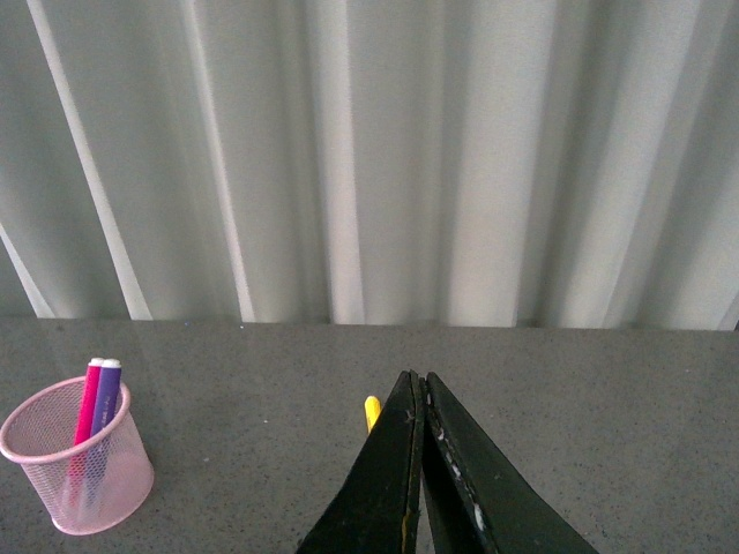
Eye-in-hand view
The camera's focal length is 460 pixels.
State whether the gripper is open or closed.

The gripper looks closed, or very nearly so.

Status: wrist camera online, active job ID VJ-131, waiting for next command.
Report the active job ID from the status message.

The active job ID is VJ-131.

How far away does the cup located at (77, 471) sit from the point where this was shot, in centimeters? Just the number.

33.3

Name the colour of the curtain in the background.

Pale grey

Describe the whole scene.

A pink mesh cup holding two markers stands on a dark grey speckled surface at the left. Dark gripper fingers reach in from the bottom, with a yellow object partly hidden behind them. A pale grey curtain hangs across the background.

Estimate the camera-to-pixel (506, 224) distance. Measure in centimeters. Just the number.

55.2

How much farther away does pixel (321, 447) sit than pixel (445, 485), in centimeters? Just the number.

37.7

